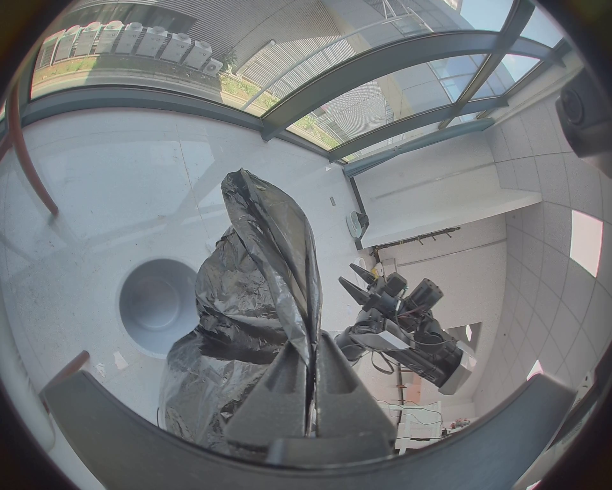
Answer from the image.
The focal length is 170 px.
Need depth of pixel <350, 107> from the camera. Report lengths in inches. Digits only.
46.5
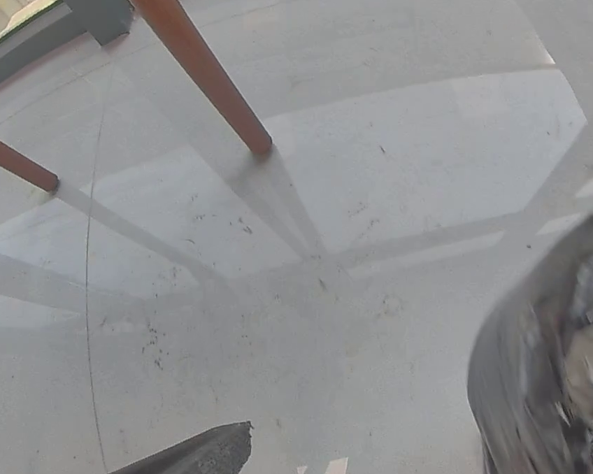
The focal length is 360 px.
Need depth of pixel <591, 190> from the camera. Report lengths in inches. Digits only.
12.5
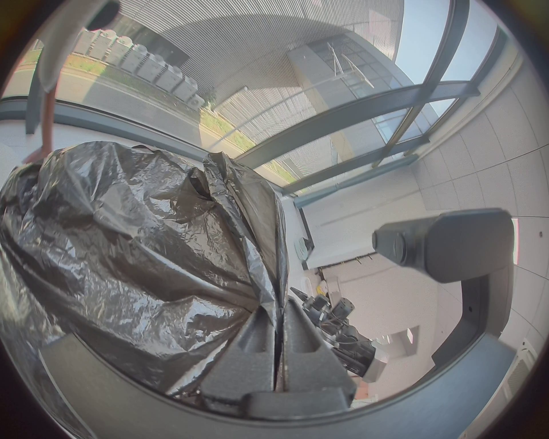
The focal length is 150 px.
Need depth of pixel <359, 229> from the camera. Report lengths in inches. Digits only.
98.3
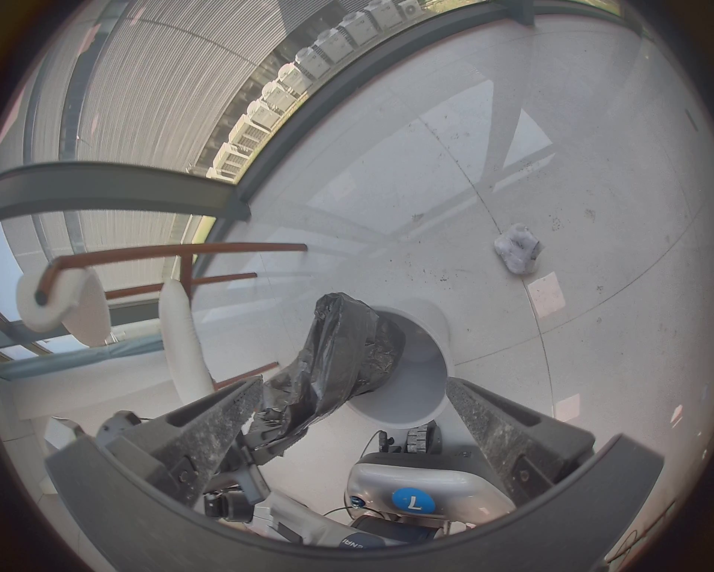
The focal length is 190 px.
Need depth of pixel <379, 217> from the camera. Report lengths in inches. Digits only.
20.2
